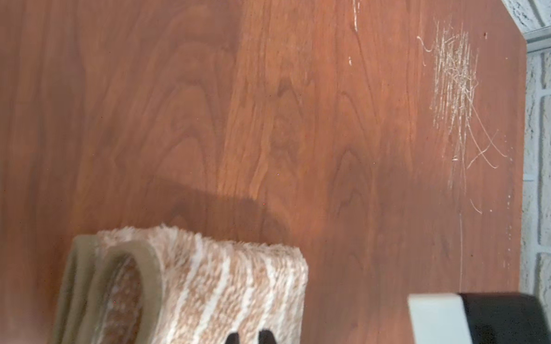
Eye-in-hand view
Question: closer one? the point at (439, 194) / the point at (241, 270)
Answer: The point at (241, 270).

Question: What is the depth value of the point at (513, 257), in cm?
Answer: 50 cm.

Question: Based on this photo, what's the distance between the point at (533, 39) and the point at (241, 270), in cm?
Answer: 71 cm.

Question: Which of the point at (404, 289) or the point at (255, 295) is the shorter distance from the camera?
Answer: The point at (255, 295).

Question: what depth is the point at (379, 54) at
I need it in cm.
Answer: 26 cm.

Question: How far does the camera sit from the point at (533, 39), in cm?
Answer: 59 cm.

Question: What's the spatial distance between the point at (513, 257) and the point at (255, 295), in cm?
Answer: 52 cm.

